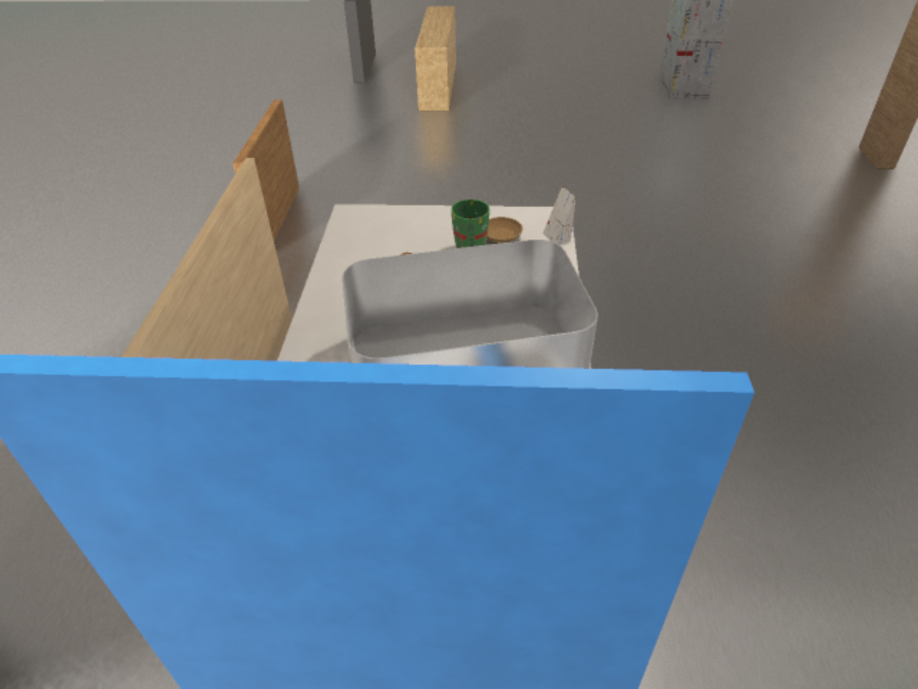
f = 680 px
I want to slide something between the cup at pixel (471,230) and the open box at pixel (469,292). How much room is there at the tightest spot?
16 cm.
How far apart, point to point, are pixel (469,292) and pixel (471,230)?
17 cm.
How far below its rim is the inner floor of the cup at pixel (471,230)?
11 cm.
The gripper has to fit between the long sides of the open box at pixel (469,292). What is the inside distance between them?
25 cm.
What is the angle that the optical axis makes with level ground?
42 deg.
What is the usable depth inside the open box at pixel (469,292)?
15 cm.
